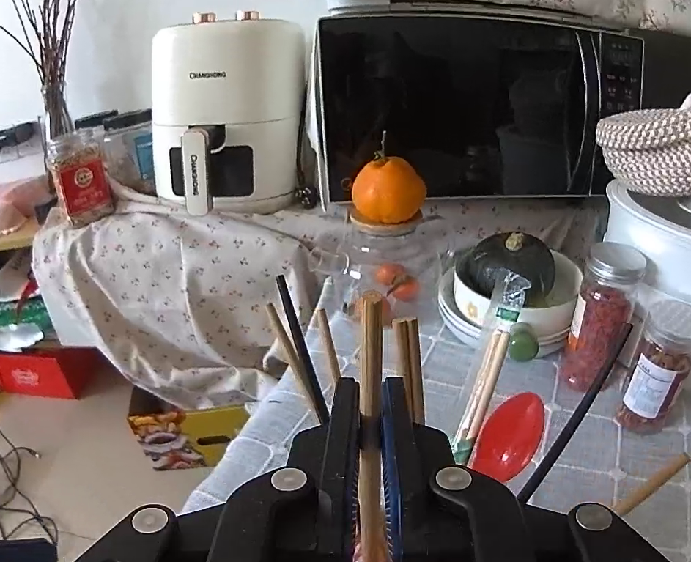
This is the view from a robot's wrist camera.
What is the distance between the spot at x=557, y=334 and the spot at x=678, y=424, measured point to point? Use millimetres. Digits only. 165
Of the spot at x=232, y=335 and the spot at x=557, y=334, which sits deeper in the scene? spot at x=232, y=335
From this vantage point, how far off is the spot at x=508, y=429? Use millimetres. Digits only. 168
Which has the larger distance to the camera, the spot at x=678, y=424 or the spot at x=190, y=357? spot at x=190, y=357
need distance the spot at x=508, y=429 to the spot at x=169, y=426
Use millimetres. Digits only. 643
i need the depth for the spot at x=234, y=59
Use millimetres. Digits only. 547
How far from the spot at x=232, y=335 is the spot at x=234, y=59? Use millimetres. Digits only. 405
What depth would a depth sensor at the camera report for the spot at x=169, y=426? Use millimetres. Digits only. 674
